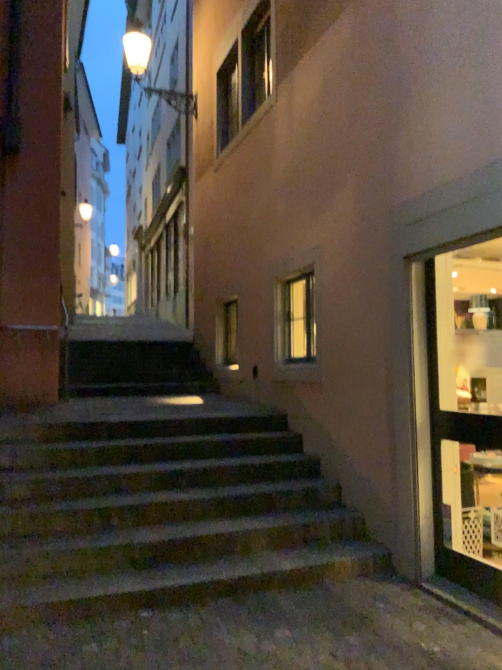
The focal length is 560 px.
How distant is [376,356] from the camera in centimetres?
413

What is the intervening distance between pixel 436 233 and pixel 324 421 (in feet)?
6.75

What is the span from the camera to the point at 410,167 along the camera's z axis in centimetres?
377

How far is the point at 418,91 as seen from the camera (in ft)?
12.2

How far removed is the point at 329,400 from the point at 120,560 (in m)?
2.10

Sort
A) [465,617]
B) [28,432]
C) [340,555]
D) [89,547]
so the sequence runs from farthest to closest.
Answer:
1. [28,432]
2. [340,555]
3. [89,547]
4. [465,617]

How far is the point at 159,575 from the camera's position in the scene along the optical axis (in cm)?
350

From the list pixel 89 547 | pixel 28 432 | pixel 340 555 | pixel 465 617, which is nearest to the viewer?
pixel 465 617

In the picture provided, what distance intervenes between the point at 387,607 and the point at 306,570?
0.60m

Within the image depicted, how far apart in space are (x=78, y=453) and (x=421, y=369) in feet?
9.14

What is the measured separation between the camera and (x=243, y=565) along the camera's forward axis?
364 centimetres

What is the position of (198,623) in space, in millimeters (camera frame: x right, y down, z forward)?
(-279, 1608, 3049)

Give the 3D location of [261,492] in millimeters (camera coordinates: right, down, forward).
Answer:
(91, 1296, 4414)

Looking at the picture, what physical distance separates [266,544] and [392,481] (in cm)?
98

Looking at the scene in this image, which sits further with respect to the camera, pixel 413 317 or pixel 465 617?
pixel 413 317

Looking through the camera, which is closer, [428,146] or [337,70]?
[428,146]

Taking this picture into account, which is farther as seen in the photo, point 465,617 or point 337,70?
point 337,70

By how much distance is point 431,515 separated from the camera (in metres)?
3.77

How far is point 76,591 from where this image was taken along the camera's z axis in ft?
10.9

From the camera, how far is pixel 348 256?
453 centimetres

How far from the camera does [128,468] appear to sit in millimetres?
4488

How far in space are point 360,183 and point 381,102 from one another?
60 cm

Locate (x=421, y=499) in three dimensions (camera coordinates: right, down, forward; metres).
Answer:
(1.14, 1.14, 3.72)
